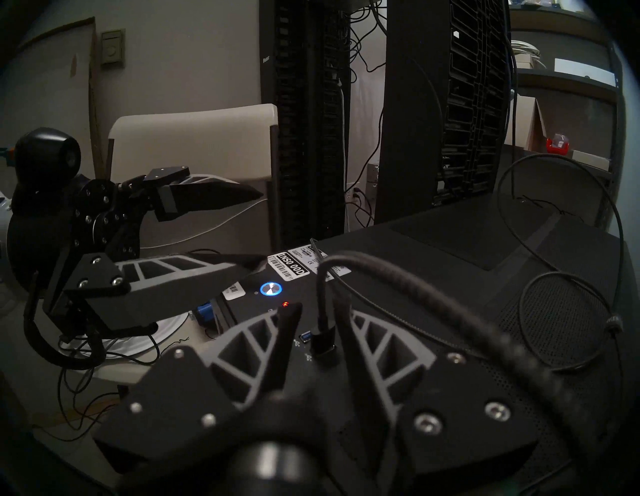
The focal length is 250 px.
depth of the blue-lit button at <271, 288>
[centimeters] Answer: 19.9 cm.
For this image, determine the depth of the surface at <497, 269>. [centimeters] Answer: 22.7 cm.
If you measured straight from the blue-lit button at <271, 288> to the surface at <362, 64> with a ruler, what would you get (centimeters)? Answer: 133.7 cm.
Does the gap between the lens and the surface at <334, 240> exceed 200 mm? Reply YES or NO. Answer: YES.
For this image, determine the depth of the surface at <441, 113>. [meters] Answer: 0.370 m.
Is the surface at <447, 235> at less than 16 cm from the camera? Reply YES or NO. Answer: NO.
